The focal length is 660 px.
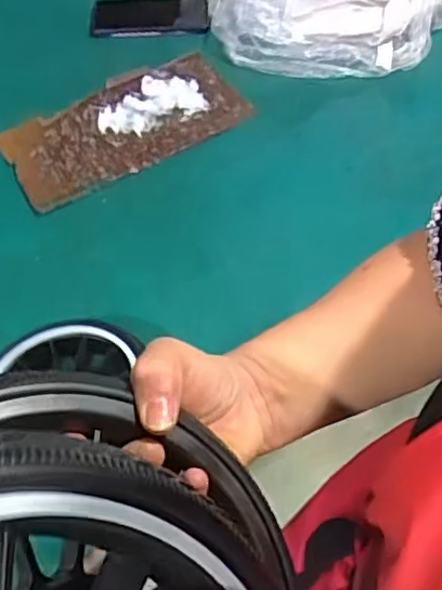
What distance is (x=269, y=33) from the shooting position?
2.759 feet

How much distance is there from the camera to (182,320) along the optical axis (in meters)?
0.685

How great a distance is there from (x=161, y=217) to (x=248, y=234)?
9.9 centimetres

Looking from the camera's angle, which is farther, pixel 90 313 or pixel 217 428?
pixel 90 313

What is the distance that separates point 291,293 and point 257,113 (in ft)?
0.836

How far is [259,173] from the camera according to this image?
773mm

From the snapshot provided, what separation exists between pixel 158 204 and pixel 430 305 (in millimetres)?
414

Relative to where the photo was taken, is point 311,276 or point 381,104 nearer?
point 311,276

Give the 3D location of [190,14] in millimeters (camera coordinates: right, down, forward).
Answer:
(-43, -396, 918)

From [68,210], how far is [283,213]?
24.2cm

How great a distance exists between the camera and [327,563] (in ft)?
1.506

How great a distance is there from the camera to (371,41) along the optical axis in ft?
2.780

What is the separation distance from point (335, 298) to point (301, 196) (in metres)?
0.355

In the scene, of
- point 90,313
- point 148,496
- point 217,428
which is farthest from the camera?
point 90,313

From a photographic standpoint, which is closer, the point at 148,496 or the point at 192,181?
the point at 148,496

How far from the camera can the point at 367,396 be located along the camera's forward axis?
0.403 meters

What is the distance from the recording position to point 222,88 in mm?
826

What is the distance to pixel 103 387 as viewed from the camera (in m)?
0.308

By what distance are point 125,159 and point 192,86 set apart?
139mm

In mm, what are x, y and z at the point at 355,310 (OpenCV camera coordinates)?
(83, 9, 400)

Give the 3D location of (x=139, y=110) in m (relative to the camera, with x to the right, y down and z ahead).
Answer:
(-0.100, -0.226, 0.803)

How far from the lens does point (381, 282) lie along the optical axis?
0.411 m

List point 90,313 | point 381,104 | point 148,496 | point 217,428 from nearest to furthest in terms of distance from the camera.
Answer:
point 148,496 < point 217,428 < point 90,313 < point 381,104
